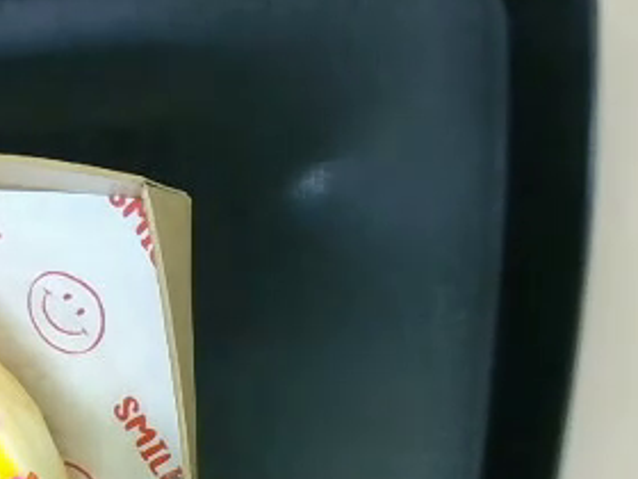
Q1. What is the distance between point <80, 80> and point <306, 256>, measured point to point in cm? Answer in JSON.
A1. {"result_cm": 8.5}

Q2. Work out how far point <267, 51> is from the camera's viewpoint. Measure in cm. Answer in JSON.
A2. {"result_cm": 23.6}

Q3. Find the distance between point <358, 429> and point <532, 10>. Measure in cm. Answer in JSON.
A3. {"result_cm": 14.3}

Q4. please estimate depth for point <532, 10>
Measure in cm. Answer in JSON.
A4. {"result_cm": 23.3}

